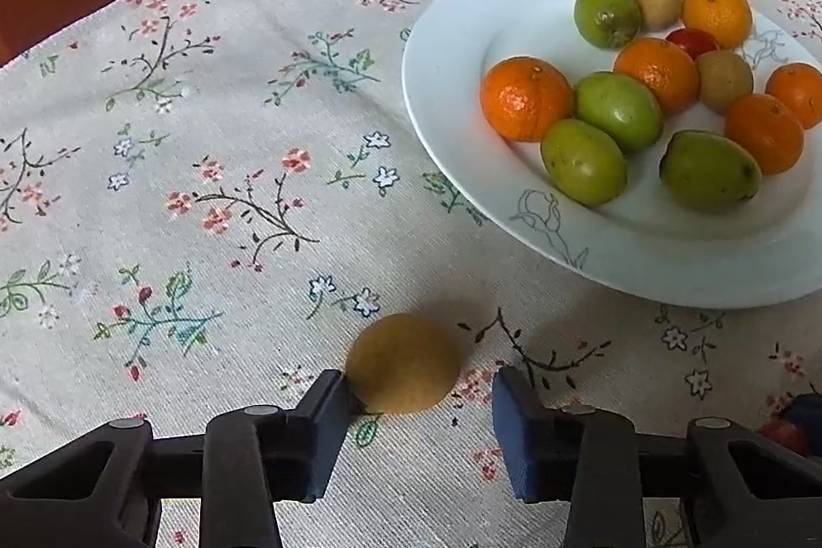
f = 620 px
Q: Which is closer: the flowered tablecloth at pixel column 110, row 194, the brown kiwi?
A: The brown kiwi, it seems.
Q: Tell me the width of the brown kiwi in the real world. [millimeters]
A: Just about 32 millimetres.
